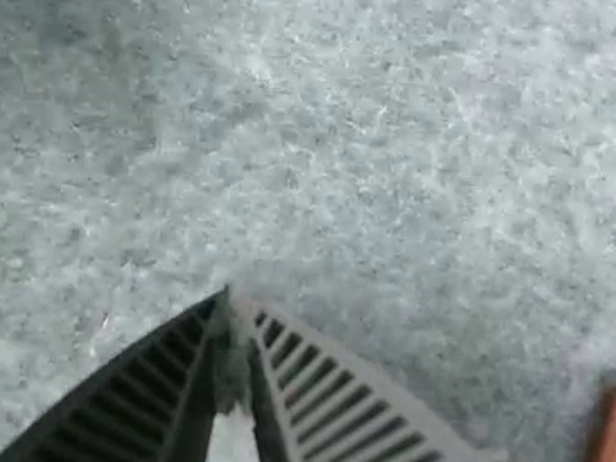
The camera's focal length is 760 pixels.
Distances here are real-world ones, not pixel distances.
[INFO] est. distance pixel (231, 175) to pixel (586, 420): 111 millimetres
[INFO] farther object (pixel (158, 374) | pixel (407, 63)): pixel (407, 63)
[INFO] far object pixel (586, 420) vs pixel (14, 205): pixel (586, 420)
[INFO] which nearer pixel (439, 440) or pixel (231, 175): pixel (439, 440)
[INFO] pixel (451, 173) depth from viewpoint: 200 millimetres
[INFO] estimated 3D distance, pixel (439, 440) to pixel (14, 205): 122 millimetres
